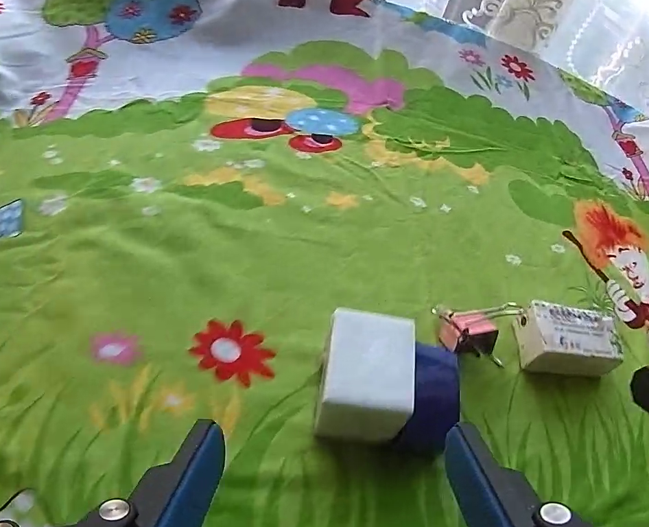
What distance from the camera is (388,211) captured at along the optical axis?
27.2cm

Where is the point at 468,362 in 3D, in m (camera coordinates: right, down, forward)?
(0.077, 0.052, 0.213)

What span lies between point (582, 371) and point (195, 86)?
35.6cm

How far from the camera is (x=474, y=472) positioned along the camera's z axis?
86 mm

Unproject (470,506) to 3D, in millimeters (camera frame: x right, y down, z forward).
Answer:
(35, 57, 85)

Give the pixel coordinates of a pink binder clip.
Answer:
(468,333)

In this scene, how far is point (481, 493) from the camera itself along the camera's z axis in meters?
0.080

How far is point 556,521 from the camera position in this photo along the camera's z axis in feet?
0.204

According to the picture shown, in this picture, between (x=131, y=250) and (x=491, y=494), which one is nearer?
(x=491, y=494)

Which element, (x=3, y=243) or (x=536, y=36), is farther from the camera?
(x=536, y=36)

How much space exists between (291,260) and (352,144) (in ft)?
0.402

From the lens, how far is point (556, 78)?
423 millimetres

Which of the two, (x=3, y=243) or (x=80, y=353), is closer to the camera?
(x=80, y=353)

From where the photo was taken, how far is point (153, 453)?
0.515 ft

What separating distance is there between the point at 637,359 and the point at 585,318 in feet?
0.278

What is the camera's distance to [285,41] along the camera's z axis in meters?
0.372

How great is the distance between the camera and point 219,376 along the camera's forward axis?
185 mm

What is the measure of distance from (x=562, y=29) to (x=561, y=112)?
121mm

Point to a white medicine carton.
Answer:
[571, 340]
